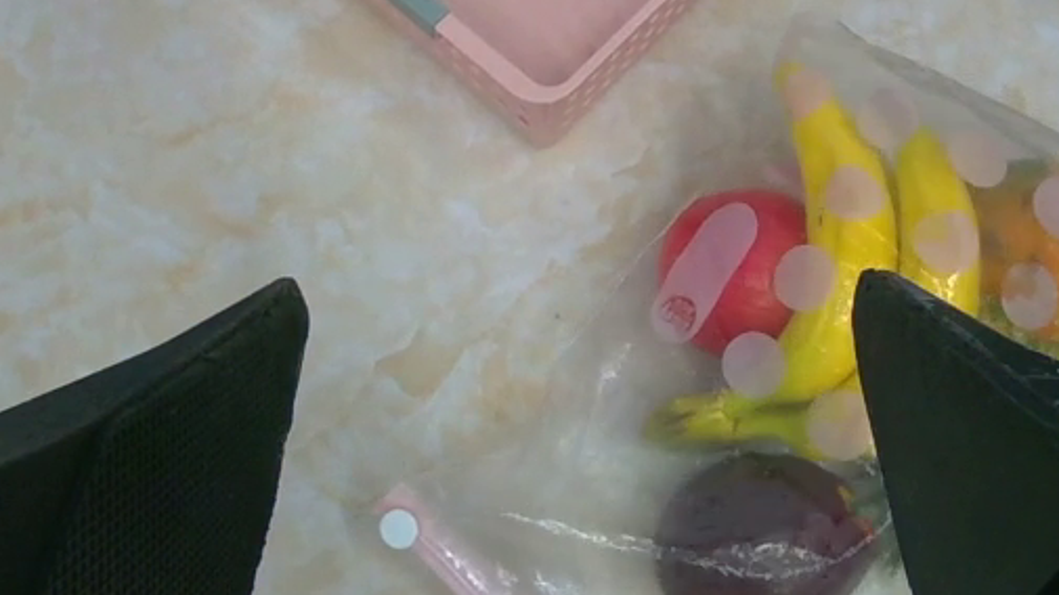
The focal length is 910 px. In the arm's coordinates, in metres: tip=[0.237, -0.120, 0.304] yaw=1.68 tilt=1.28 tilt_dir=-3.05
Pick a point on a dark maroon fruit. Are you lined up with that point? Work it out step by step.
Dark maroon fruit: pixel (764, 541)
Going straight down, the gripper lands at: (542, 472)
Offset right in the picture ≈ 0.085 m
Offset up in the picture ≈ -0.031 m
Picture right, in the arm's axes = (cos(yaw), sin(yaw)) = (cos(1.68), sin(1.68)) = (-0.109, 0.994)
Picture up, in the arm's axes = (-sin(yaw), cos(yaw)) = (-0.994, -0.109)
Move = offset right × picture right + offset up × picture up = 0.085 × (-0.109, 0.994) + (-0.031) × (-0.994, -0.109) = (0.022, 0.088) m
Target = tip + move = (0.237, -0.120) + (0.022, 0.088) = (0.259, -0.032) m
Length of the move = √(0.022² + 0.088²) = 0.091 m
Lined up (within 0.02 m)? 0.091 ≥ 0.02, so no
